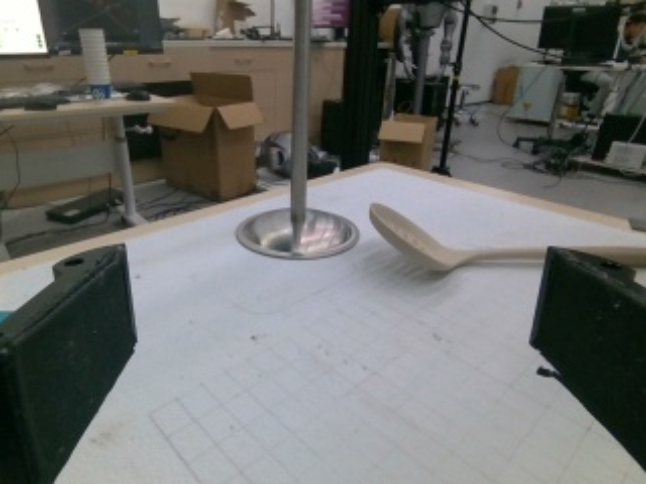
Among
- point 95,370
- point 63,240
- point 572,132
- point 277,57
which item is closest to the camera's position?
point 95,370

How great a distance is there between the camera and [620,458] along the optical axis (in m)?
0.268

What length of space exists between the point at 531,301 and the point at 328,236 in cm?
22.2

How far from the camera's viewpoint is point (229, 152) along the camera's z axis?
236.8 cm

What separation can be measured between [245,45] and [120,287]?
3.008 metres

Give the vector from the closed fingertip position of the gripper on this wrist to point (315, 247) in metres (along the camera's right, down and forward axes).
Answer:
(-0.010, -0.002, 0.381)

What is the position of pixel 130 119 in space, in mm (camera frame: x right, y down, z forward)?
(-977, -619, 2144)

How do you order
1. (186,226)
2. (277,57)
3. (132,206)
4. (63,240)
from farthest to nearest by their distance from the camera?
(277,57) > (132,206) > (63,240) > (186,226)

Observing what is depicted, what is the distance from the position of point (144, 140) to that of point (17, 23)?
110.2 centimetres

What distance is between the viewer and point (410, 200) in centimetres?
67.4

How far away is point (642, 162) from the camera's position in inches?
123.57

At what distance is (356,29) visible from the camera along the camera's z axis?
6.611 feet

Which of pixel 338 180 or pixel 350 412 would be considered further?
pixel 338 180

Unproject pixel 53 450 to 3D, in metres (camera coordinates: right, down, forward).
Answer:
(-0.039, 0.031, 0.061)

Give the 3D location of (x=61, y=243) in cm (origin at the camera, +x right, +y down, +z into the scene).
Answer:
(-115.5, 0.4, 184.4)

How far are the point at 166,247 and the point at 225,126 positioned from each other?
1937mm

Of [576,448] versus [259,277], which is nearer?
[576,448]

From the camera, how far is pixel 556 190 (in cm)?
292.2

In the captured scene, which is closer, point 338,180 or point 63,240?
point 338,180

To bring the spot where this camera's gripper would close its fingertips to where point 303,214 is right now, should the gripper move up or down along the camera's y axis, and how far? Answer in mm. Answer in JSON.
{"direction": "up", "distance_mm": 40}

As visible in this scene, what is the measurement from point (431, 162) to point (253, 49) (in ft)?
4.683

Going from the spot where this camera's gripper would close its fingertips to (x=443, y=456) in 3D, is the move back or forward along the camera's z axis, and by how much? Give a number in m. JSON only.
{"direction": "forward", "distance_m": 0.144}

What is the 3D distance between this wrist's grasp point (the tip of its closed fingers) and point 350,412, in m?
0.198

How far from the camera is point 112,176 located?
2.293 meters

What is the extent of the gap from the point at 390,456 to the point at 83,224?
2.158m

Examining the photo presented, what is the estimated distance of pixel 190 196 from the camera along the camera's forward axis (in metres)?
2.513

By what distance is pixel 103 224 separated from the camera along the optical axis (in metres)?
2.040
